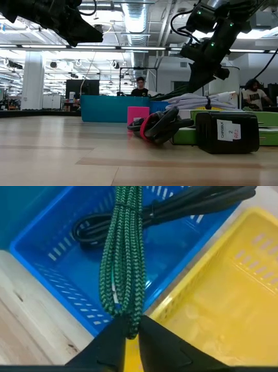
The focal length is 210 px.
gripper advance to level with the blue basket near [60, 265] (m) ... 0.113
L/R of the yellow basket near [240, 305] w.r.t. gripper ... right
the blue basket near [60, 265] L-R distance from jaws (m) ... left by 0.064
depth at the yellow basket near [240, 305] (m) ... 0.188
